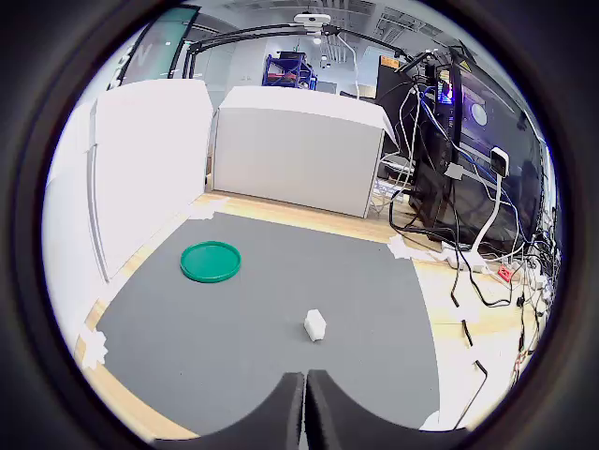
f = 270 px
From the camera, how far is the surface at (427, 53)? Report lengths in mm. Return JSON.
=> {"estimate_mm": 354}
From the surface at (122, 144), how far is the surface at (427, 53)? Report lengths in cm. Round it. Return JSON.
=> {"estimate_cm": 61}
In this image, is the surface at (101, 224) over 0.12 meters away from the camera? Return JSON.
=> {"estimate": true}
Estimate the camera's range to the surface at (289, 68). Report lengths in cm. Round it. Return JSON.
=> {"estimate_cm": 345}
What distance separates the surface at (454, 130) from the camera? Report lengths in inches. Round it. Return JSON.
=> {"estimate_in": 15}
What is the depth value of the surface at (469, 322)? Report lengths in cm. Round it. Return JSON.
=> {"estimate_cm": 27}
